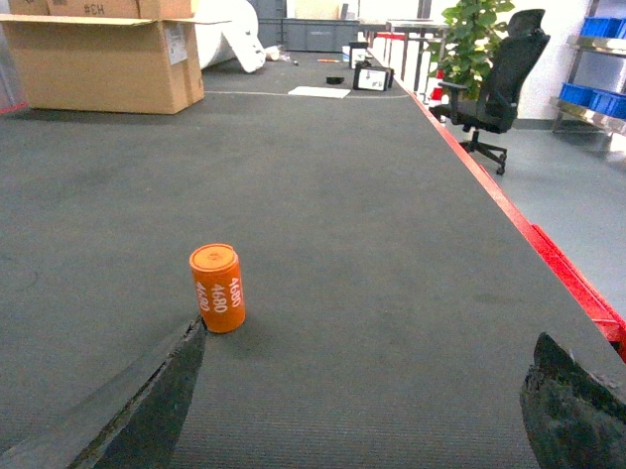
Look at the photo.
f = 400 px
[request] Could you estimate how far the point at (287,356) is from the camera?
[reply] 14.9 inches
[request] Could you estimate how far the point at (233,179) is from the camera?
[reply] 30.0 inches
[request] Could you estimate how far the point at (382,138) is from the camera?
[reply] 40.1 inches
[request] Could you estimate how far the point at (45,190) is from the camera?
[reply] 27.7 inches
